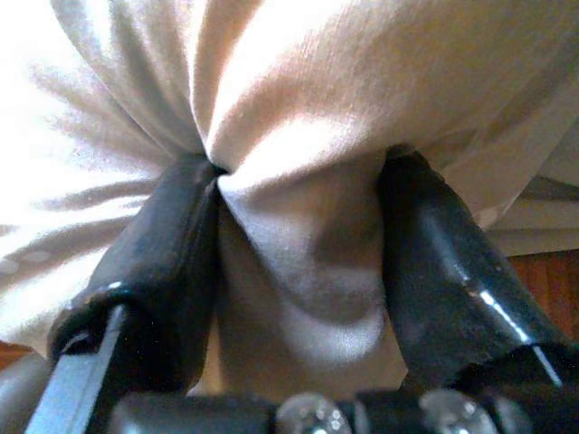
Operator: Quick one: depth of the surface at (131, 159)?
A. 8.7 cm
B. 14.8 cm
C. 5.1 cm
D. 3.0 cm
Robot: A
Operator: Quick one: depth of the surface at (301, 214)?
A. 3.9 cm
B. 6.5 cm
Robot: B
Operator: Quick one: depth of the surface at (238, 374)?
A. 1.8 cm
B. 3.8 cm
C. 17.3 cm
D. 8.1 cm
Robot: D
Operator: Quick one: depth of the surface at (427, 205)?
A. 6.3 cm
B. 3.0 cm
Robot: A
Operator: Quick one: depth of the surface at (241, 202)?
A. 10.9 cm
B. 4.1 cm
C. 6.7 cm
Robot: C
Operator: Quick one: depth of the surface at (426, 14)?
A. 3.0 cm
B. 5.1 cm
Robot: B
